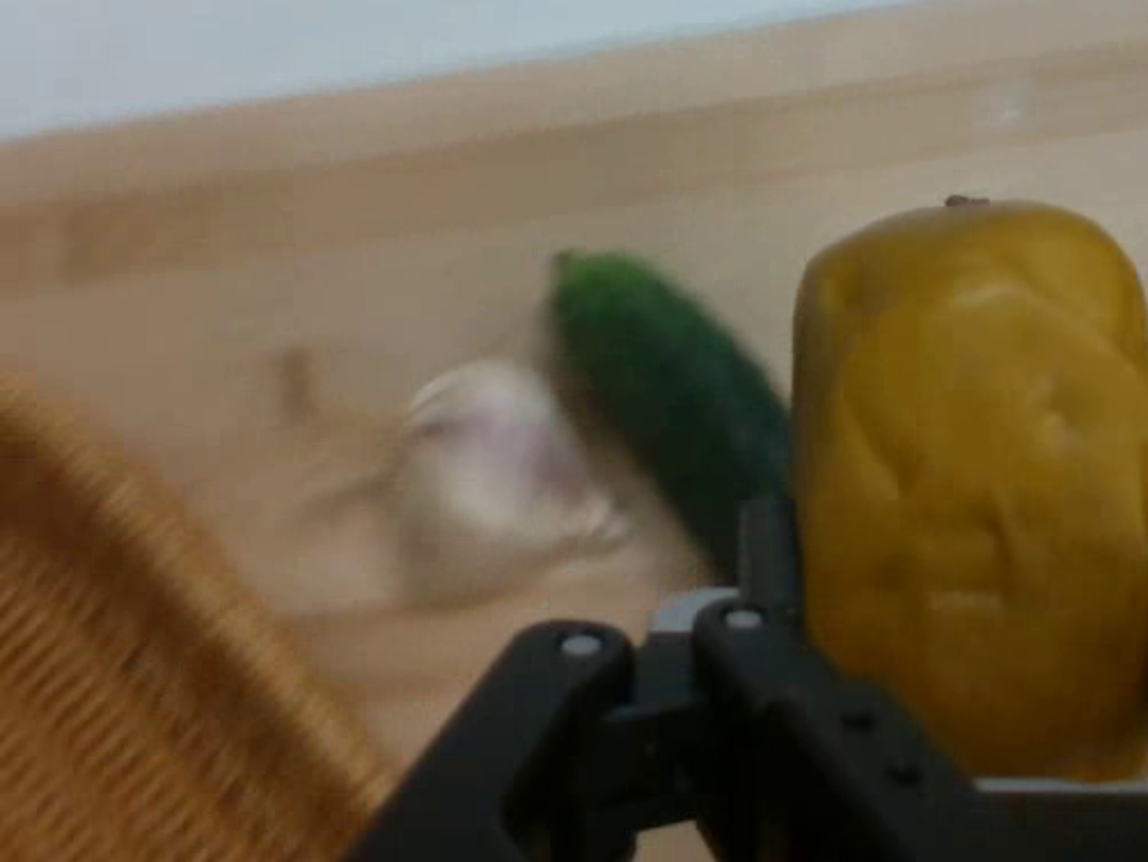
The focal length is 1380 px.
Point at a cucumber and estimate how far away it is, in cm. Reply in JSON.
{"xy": [670, 379], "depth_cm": 33.6}
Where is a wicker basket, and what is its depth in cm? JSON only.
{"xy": [170, 734], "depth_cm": 35.1}
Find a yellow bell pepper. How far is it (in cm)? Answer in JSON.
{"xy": [991, 418], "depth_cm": 14.6}
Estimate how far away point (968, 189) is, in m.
0.379
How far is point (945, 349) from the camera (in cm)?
14.9
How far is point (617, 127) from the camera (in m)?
0.387
